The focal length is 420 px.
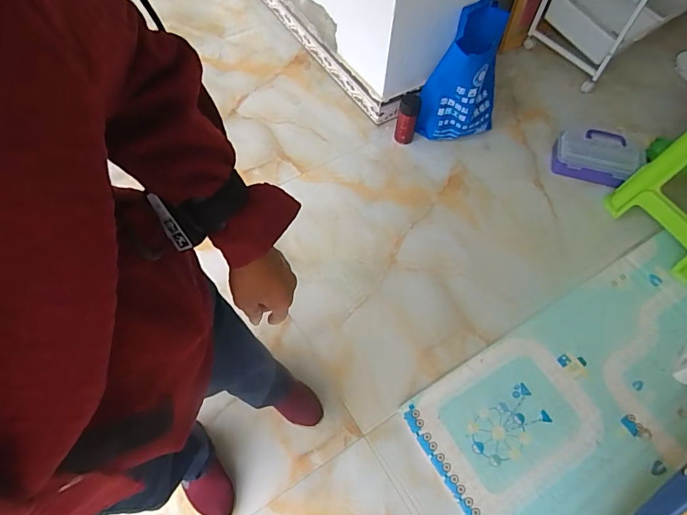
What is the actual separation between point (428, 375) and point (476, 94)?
0.882 metres

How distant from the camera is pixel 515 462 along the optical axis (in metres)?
1.033

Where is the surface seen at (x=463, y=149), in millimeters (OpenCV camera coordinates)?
(441, -395, 1538)

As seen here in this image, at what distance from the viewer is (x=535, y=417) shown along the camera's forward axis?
3.556ft

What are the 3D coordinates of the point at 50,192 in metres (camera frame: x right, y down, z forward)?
(-0.115, -0.025, 0.165)

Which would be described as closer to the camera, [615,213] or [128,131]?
[128,131]

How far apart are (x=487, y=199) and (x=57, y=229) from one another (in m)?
1.422

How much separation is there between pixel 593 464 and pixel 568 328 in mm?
351

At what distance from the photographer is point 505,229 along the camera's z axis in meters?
1.375

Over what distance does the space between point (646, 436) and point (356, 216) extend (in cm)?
99.2

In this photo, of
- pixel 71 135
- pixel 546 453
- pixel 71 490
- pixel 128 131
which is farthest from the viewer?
pixel 546 453

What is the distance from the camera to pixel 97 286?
19.0cm

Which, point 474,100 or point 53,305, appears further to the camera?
point 474,100

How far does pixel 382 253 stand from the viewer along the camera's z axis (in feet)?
4.379

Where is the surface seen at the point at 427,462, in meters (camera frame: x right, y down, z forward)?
(0.203, 0.499, 1.022)

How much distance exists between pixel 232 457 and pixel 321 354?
0.337 meters

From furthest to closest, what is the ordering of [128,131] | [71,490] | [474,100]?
[474,100]
[71,490]
[128,131]

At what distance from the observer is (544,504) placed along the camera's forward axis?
3.233 feet

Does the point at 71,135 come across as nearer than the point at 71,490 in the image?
Yes

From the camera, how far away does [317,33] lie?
162.7cm

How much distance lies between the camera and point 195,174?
337 millimetres

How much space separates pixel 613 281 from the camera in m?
1.302

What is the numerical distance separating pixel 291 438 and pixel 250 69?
55.78 inches
